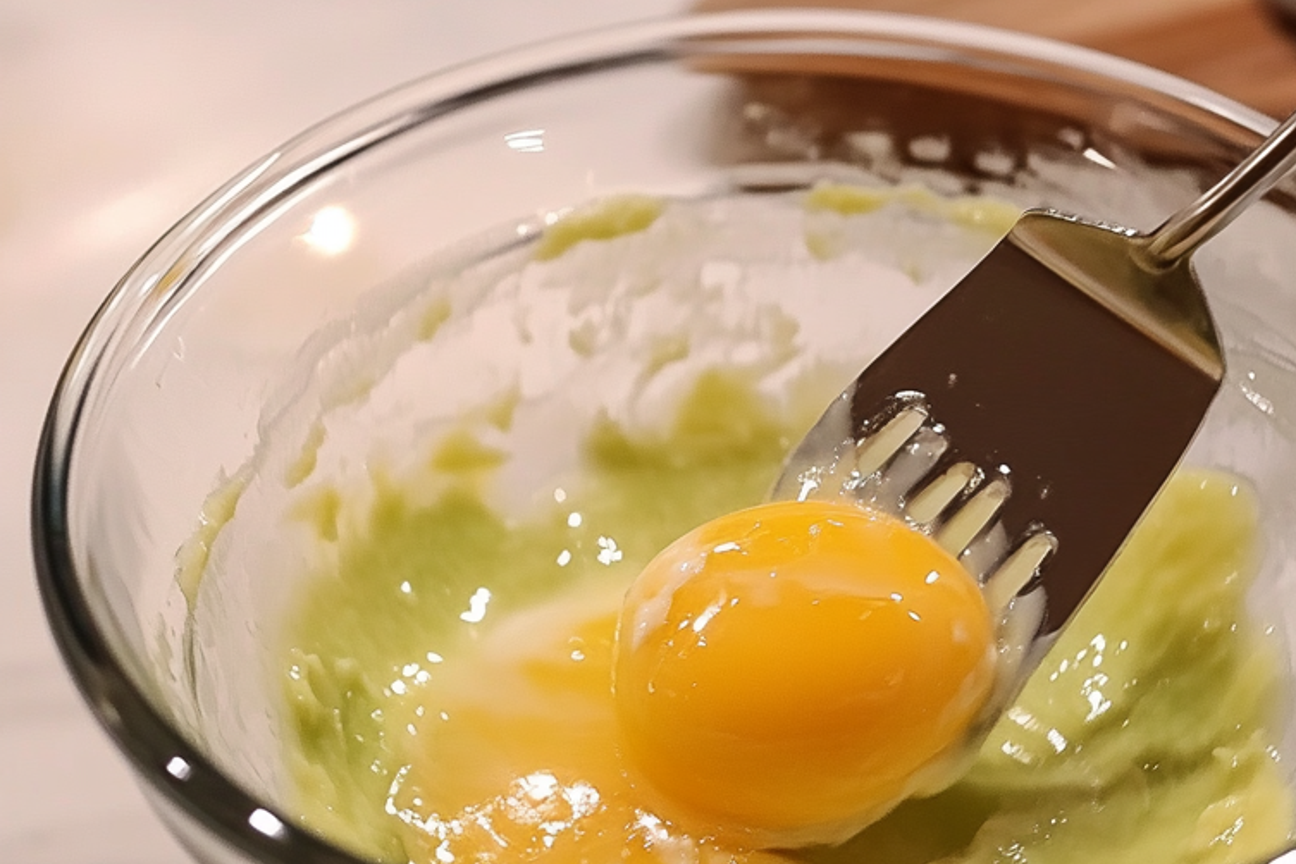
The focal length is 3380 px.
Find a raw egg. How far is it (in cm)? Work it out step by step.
Position in the image: (801, 668)
Opposite edges: (615, 715), (985, 617)
Size in pixels = √((985 − 615)² + (715 − 617)²) = 383 px
Actual size ≈ 4.2 cm
Distance = focal length × actual size / size in pixels = 3380 × 4.2 / 383 = 37.1 cm
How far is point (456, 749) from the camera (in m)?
0.391
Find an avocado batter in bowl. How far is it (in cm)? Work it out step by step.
Position in the image: (634, 469)
Opposite edges: (260, 469), (1279, 768)
Size in pixels = √((1279 − 260)² + (768 − 469)²) = 1062 px
Actual size ≈ 12.6 cm
Distance = focal length × actual size / size in pixels = 3380 × 12.6 / 1062 = 40.1 cm
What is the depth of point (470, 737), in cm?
39.2
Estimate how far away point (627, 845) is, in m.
0.378
